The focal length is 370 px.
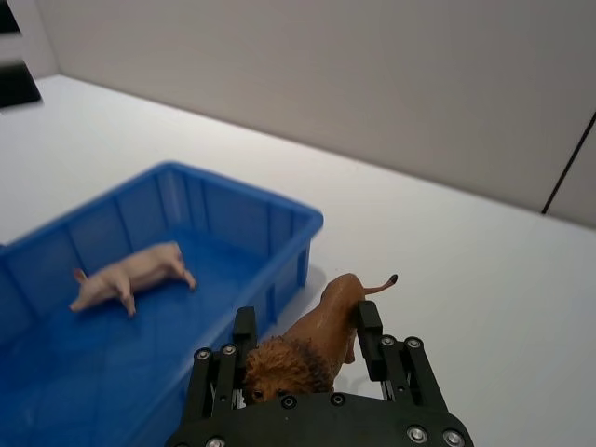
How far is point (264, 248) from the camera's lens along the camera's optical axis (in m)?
0.350

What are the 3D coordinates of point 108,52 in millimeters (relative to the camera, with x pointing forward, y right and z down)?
(696, -360, -329)

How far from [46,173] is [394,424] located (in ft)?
1.766

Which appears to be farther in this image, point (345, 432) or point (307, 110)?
point (307, 110)

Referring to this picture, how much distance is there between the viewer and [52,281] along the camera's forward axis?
0.940ft

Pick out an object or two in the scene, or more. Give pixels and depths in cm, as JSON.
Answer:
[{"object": "lion doll", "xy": [307, 352], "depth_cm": 14.4}]

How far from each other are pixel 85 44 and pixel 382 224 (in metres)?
0.697

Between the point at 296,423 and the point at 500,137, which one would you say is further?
the point at 500,137

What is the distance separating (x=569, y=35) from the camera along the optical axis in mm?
349

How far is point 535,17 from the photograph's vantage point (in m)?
0.356

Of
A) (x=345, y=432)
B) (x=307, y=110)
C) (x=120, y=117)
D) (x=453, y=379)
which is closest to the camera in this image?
(x=345, y=432)

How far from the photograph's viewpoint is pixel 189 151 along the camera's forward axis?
54.0 cm

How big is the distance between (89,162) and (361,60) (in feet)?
1.292

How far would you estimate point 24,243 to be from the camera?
262 mm

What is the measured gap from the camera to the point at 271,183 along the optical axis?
1.567ft

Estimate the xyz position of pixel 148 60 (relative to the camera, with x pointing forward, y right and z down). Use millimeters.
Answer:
(652, -264, -292)

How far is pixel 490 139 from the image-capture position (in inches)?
17.01

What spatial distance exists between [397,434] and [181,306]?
24.4 centimetres
